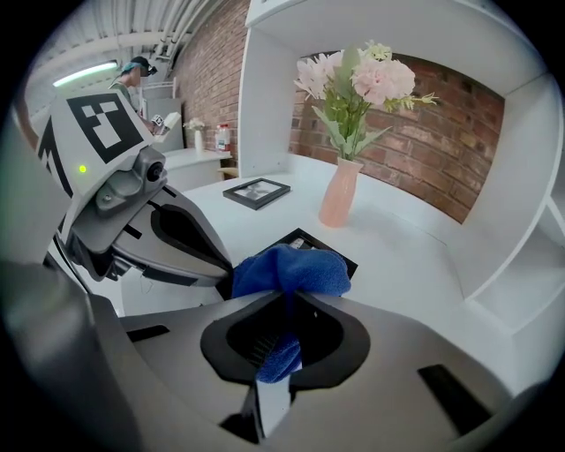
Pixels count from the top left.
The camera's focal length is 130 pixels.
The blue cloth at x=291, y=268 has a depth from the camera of 109 millimeters.
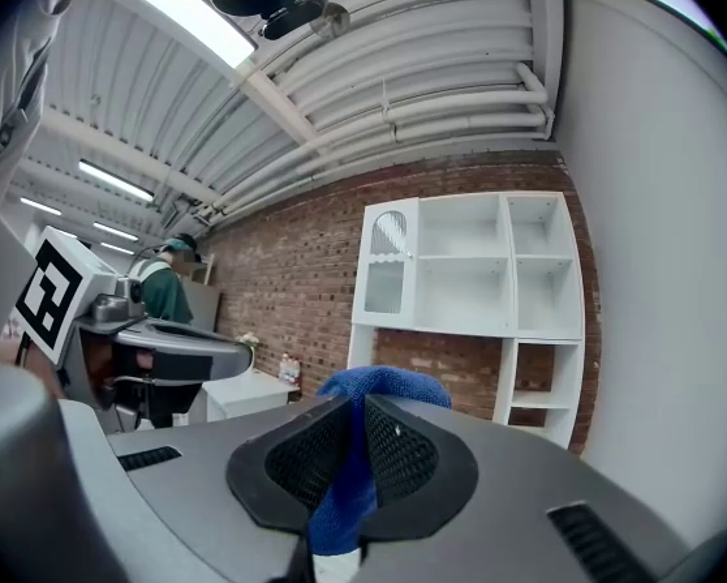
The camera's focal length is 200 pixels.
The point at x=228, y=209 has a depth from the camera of 2153 millimeters.
